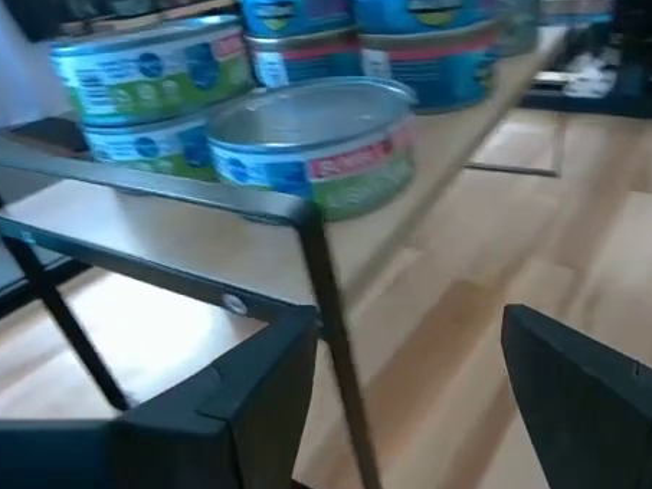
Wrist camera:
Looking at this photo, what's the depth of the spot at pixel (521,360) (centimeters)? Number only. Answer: 9.2
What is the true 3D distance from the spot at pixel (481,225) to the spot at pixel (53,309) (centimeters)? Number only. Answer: 33.8
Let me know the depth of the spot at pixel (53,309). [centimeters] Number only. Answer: 30.1
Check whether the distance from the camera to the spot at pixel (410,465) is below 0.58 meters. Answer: Yes.
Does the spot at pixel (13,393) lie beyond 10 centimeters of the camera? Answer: Yes.
